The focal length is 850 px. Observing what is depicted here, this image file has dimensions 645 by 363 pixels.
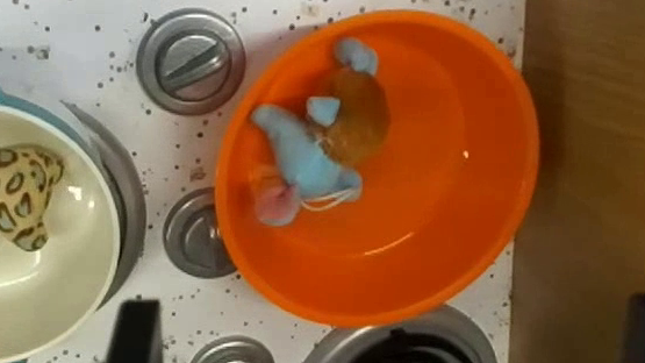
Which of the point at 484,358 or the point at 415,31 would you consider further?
the point at 484,358

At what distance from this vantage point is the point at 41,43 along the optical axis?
1.339 feet

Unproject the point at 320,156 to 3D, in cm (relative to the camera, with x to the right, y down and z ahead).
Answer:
(-0.2, -1.2, 43.2)

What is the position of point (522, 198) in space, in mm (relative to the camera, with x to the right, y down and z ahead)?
(97, 9, 429)

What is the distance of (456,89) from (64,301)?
0.22 meters

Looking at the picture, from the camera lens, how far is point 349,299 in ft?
1.49

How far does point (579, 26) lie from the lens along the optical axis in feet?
1.31

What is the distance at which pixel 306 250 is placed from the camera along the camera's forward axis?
46.6cm

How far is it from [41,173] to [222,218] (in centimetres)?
9.0

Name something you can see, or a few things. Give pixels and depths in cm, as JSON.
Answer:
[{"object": "wood-grained panel", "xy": [625, 101], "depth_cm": 37.6}, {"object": "white speckled counter", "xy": [79, 36], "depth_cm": 41.1}, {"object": "small plush toy", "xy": [306, 159], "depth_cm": 42.6}, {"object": "orange bowl", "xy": [451, 182], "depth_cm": 46.1}]

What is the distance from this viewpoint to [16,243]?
0.41 metres

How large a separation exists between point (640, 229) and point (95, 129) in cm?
26.1

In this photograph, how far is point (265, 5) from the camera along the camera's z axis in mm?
429

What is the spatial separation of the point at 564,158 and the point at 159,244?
214mm

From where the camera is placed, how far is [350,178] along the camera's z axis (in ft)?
1.48

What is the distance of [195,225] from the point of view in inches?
18.18
